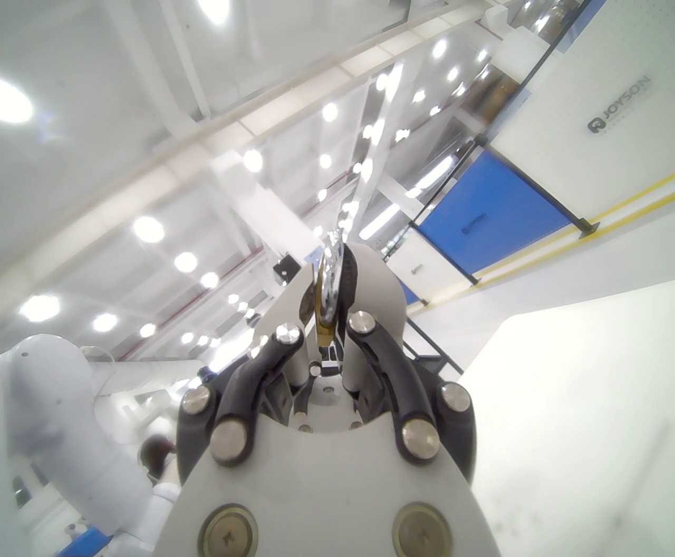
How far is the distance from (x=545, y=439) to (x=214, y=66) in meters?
3.973

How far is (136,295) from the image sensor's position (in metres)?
4.189

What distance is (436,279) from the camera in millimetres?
3878

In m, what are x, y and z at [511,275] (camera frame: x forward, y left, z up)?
(2.577, -1.869, -0.051)

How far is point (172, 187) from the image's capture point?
2.904 metres

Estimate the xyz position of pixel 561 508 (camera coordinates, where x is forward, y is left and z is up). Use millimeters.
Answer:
(239, -248, -255)

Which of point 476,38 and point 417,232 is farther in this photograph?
point 476,38

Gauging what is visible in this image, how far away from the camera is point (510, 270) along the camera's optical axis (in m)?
2.668

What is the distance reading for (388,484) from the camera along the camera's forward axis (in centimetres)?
6.0

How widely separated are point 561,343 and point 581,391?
130 mm

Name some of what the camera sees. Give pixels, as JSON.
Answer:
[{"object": "brass padlock", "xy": [328, 286]}]

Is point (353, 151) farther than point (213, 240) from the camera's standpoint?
Yes

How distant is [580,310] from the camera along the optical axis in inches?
18.10

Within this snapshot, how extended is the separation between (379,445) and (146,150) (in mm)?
4021

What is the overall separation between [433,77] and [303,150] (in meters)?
3.087

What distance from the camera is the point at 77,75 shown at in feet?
6.785

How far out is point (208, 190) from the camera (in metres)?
3.643

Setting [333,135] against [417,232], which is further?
[333,135]
